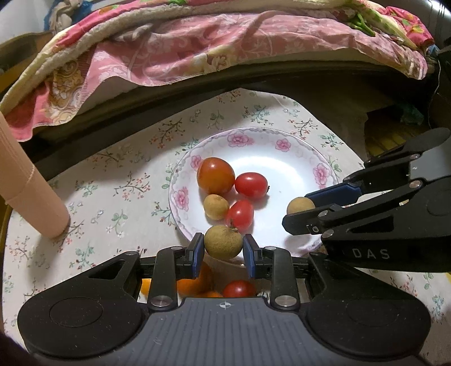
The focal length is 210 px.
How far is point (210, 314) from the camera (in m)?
0.05
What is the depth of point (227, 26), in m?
0.26
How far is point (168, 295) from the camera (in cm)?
6.1
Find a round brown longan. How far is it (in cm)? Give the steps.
Position in the image: (223, 243)
Edges: (219, 259), (227, 225)
Apparent size = sqrt((227 - 219)^2 + (259 - 225)^2) = 35 px
Physical size ≈ 2.5 cm
Depth = focal length * physical size / apparent size = 210 * 2.5 / 35 = 15.0 cm
